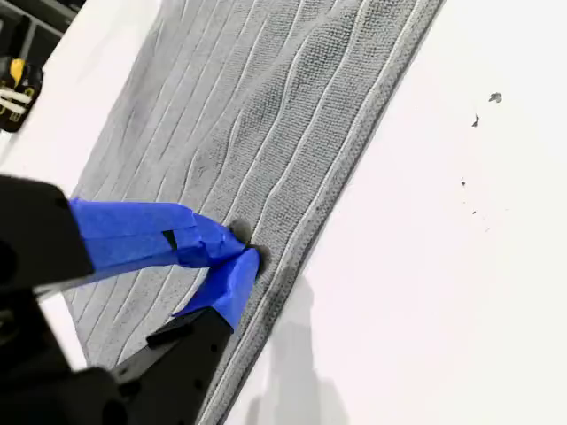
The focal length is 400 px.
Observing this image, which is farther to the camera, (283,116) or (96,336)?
(96,336)

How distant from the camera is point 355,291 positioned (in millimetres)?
142

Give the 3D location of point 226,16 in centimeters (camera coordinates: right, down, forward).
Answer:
(-3.9, -12.8, 26.2)

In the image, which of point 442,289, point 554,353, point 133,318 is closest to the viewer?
point 554,353

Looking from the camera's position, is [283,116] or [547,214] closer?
[547,214]

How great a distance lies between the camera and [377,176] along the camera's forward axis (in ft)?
0.49

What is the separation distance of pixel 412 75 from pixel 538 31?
0.138 feet

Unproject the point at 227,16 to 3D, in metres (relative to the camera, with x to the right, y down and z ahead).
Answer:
(-0.039, -0.127, 0.261)

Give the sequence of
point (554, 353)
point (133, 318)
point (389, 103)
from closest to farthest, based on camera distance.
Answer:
point (554, 353) < point (389, 103) < point (133, 318)

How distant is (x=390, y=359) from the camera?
12.6 cm

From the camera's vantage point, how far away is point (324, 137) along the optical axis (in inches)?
6.27

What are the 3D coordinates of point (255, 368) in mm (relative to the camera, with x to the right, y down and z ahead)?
(-13, 64, 163)

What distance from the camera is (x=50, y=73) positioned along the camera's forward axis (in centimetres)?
69.8

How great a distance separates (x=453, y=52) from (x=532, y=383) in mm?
109

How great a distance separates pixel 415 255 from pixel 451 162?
0.03 meters

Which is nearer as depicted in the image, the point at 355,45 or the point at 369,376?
the point at 369,376

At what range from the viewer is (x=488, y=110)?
0.13m

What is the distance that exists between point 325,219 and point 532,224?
68 millimetres

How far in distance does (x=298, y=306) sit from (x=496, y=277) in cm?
7.3

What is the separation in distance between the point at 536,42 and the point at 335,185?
3.05 inches

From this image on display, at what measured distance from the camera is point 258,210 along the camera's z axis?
17.2cm

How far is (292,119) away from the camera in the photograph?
6.83 inches

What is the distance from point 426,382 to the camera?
117 millimetres
